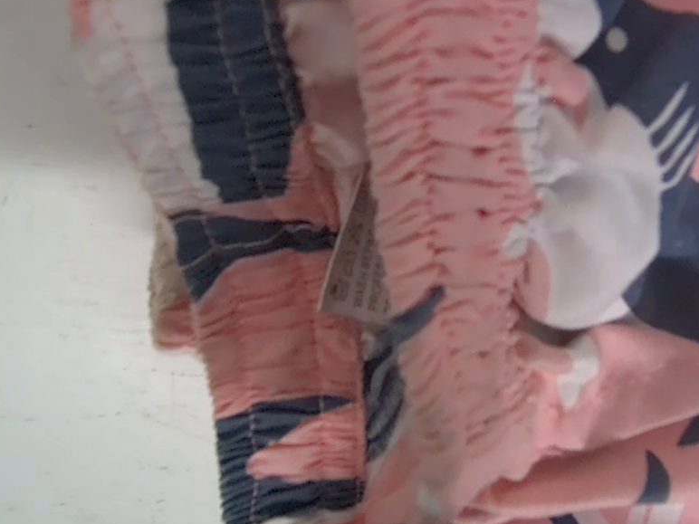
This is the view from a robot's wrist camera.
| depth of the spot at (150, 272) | 143mm |
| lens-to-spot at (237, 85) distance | 99mm |
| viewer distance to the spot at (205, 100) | 100mm |
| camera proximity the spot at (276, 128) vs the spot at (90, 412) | The spot at (276, 128) |
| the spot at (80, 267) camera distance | 143mm |
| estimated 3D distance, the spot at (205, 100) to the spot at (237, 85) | 6mm |
